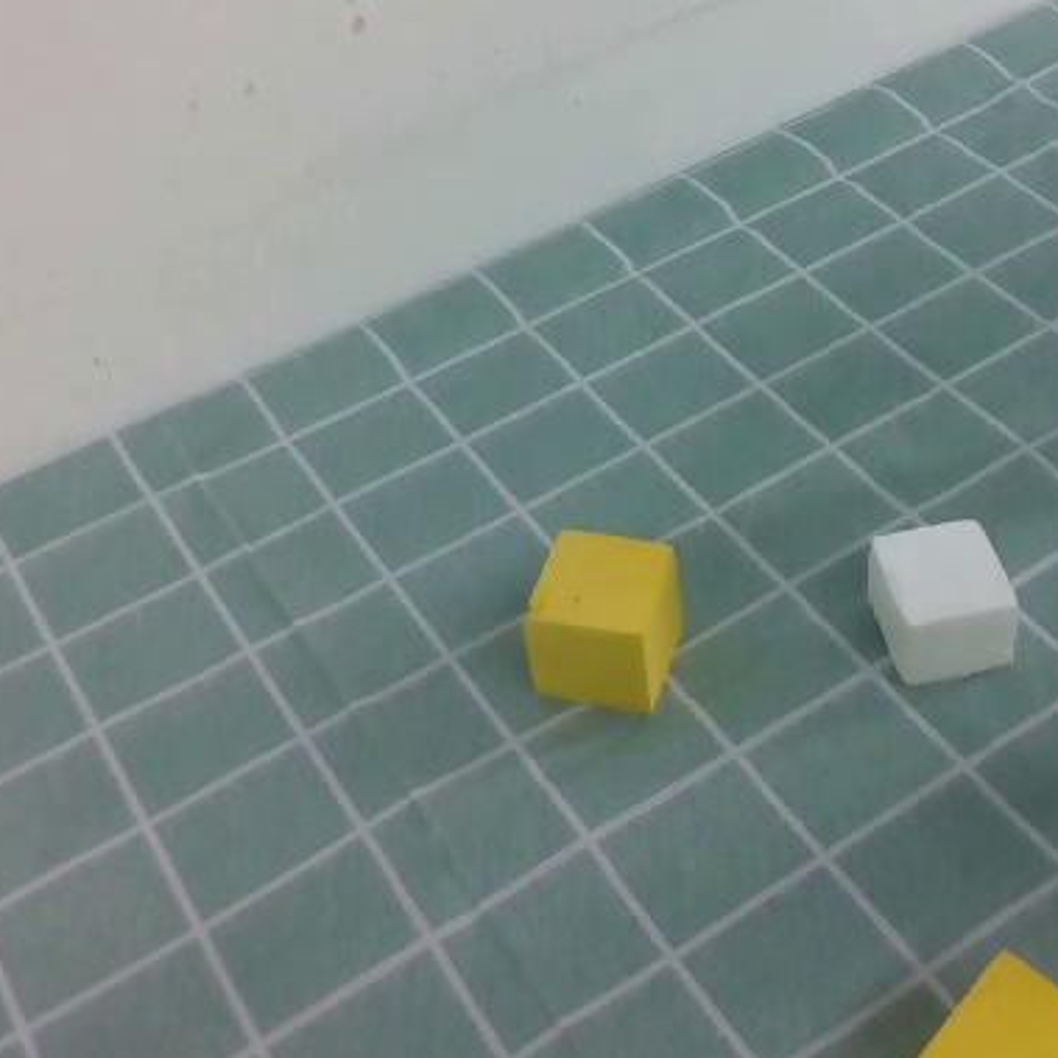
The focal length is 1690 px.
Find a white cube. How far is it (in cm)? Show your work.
Pixel: (939, 584)
Edges: (925, 528), (961, 674)
Span in pixels = sqrt((961 - 925)^2 + (674 - 528)^2) = 150 px
Physical span: about 4.3 cm
Depth = focal length * physical span / span in pixels = 1690 * 4.3 / 150 = 48.4 cm
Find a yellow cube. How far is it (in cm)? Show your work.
Pixel: (604, 612)
Edges: (589, 703), (619, 538)
Span in pixels = sqrt((619 - 589)^2 + (703 - 538)^2) = 168 px
Physical span: about 4.9 cm
Depth = focal length * physical span / span in pixels = 1690 * 4.9 / 168 = 49.3 cm
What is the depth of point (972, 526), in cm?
49.8
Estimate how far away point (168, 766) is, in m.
0.498
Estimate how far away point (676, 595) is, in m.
0.503
